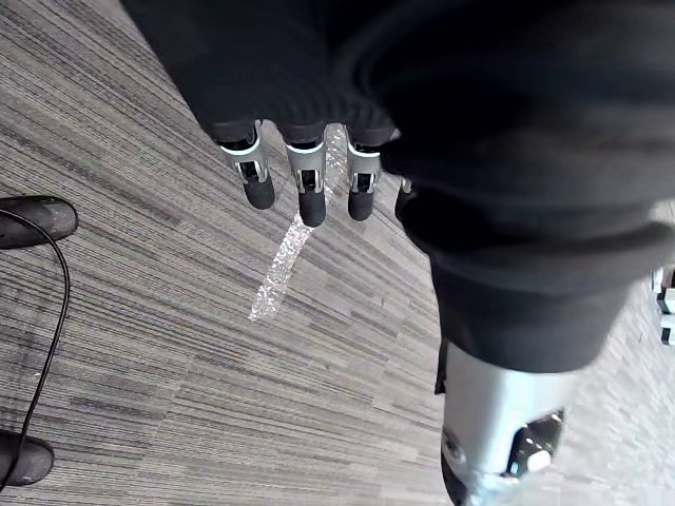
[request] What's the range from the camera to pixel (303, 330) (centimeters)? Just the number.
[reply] 66.9
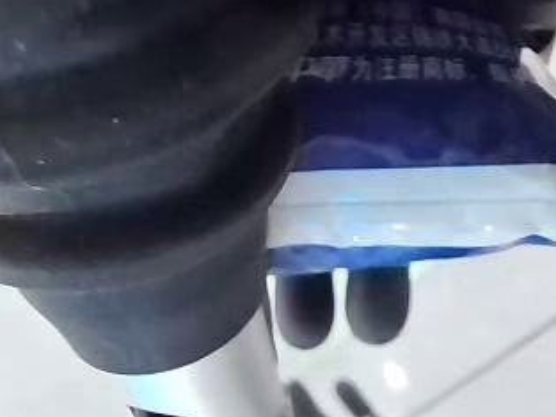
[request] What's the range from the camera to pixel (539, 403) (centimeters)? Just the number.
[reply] 86.8
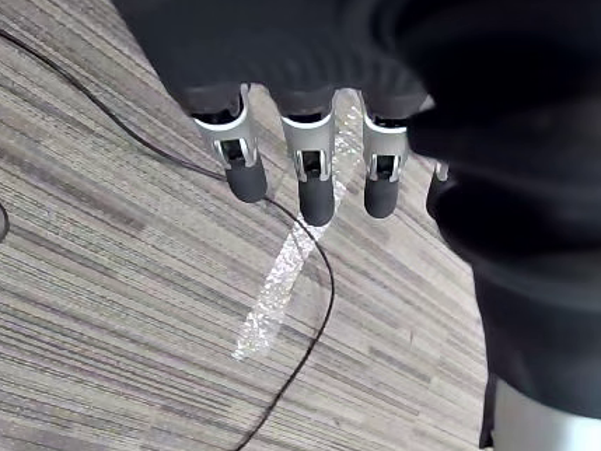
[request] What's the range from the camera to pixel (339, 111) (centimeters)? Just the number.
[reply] 69.4
